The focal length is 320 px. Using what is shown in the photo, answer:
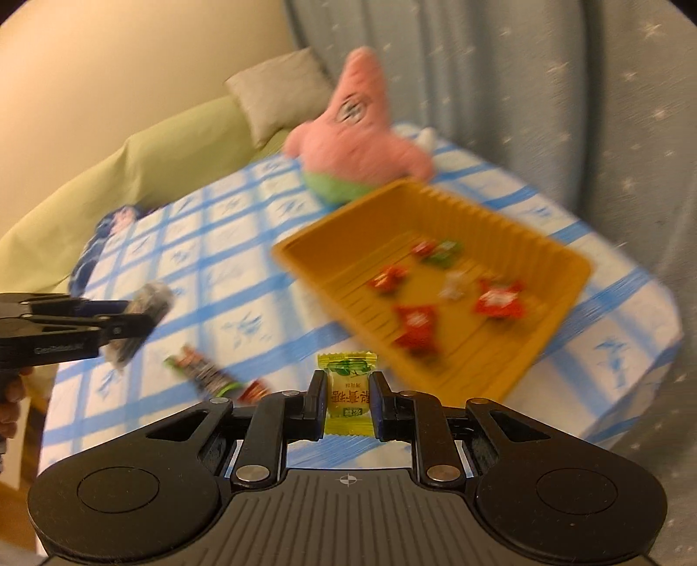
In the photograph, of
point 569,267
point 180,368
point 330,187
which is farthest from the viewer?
point 330,187

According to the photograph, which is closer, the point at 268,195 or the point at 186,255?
the point at 186,255

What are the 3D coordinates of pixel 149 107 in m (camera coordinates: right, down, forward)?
(-0.988, -0.965, 1.186)

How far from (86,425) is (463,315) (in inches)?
19.28

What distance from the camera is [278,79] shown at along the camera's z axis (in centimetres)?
117.1

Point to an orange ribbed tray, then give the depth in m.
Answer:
(348, 234), 0.391 m

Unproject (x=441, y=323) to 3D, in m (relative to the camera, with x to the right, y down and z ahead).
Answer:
(0.093, 0.022, 0.318)

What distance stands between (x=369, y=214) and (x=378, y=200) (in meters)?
0.022

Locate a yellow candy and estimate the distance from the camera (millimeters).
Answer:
(346, 391), 136 millimeters

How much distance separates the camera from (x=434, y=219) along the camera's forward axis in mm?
395

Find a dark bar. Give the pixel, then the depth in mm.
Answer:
(201,371), 312 mm

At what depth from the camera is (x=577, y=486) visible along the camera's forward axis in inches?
1.75

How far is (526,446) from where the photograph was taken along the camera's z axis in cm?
6.1

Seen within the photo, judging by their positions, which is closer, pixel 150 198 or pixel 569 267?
pixel 569 267

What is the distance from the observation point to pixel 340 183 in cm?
44.8

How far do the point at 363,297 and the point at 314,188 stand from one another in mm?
236

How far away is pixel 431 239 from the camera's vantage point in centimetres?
41.1

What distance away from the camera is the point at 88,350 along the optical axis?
0.155m

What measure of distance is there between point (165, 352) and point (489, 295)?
38.7cm

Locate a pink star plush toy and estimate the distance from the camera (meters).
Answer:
(353, 140), 0.408 meters

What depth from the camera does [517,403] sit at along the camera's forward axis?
0.798 feet
